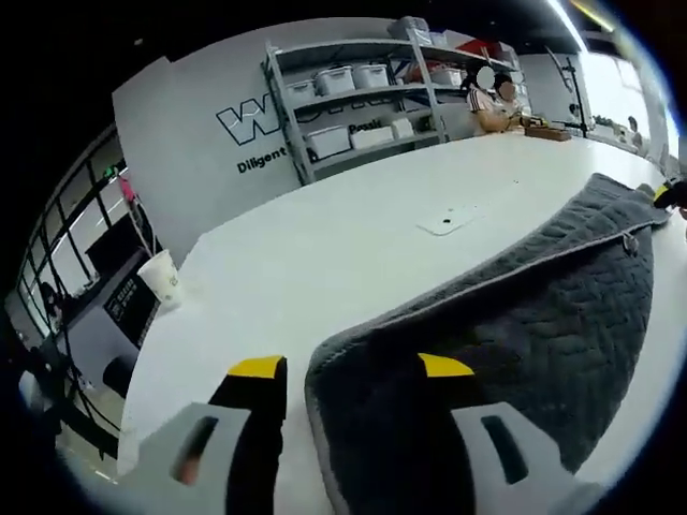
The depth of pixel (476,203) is 0.3 m.
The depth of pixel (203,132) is 1.7 m.
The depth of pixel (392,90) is 1.8 m.
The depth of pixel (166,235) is 1.8 m.
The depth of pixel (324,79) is 1.5 m.
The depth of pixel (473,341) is 0.1 m.
